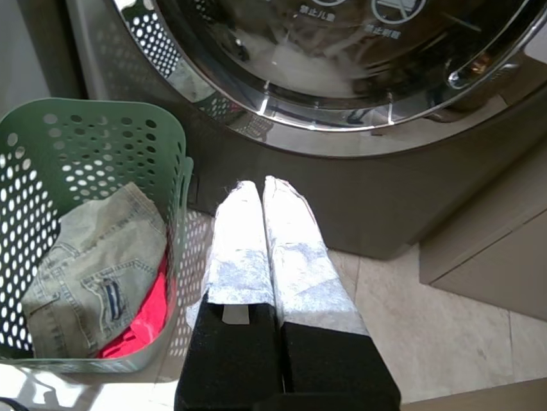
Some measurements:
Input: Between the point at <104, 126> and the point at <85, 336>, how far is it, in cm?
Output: That's roughly 32.7 cm.
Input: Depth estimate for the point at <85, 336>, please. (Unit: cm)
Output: Roughly 59.6 cm from the viewpoint.
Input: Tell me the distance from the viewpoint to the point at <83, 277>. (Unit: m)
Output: 0.620 m.
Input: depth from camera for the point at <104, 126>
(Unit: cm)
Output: 64.6 cm or so.
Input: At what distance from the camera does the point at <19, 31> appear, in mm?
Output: About 596 mm.
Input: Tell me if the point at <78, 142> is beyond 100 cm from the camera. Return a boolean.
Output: False
